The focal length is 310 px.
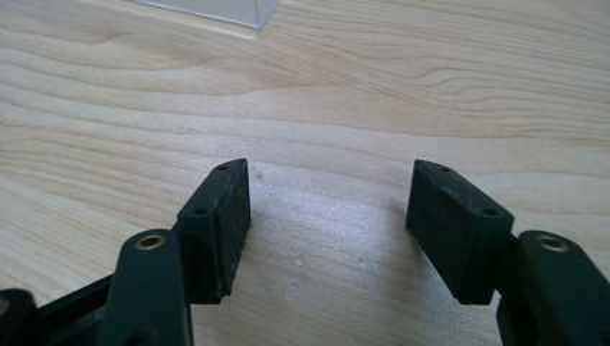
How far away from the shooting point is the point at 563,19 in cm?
16.6

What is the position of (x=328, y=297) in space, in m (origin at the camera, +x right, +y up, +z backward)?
(0.008, -0.041, -0.103)

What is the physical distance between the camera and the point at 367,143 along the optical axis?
0.130 m

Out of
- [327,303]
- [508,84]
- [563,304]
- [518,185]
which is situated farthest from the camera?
[508,84]

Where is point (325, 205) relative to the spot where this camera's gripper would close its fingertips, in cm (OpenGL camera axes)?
(-0.1, -0.6, -0.5)

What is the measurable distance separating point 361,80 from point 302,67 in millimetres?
28

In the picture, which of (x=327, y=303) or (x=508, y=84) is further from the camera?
(x=508, y=84)

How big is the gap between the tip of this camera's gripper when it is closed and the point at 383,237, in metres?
0.026

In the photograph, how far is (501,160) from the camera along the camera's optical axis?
0.128 metres

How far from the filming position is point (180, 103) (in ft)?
0.447

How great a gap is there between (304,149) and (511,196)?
0.273 feet

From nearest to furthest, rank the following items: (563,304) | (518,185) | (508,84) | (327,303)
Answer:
(563,304)
(327,303)
(518,185)
(508,84)

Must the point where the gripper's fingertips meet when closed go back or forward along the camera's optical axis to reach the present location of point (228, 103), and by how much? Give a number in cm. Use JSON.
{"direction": "forward", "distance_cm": 2.5}

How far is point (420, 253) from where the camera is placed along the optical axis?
0.362 feet

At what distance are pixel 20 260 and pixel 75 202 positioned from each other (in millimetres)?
24

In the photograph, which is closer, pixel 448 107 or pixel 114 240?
pixel 114 240

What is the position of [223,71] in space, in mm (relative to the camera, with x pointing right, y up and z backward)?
(-37, 47, -145)

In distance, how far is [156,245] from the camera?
0.064 m

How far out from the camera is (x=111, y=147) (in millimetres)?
126

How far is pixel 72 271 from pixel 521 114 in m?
0.188

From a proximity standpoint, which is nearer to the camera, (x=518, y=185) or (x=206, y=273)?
(x=206, y=273)

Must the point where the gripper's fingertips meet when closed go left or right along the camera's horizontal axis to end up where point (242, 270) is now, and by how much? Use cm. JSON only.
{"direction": "left", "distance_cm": 3.0}

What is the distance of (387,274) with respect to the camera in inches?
4.20

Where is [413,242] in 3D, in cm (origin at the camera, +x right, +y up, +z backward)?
(3.9, -2.5, -11.2)

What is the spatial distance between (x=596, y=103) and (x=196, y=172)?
17.9 centimetres

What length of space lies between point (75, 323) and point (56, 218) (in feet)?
0.238

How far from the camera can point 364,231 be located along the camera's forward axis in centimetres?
11.3
